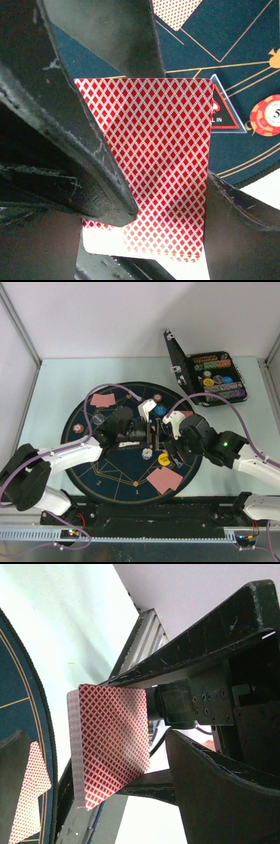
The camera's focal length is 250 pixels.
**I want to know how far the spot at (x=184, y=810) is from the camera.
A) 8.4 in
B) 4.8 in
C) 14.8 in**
B

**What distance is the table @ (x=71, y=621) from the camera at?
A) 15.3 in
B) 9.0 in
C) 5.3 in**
A

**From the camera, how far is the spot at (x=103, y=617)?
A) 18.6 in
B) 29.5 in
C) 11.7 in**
A

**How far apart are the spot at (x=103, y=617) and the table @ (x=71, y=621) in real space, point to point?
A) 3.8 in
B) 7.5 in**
A

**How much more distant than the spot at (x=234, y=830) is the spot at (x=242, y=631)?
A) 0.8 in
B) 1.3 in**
B

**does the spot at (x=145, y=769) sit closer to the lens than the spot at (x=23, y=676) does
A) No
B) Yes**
B

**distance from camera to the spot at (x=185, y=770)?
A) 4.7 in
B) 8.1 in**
A

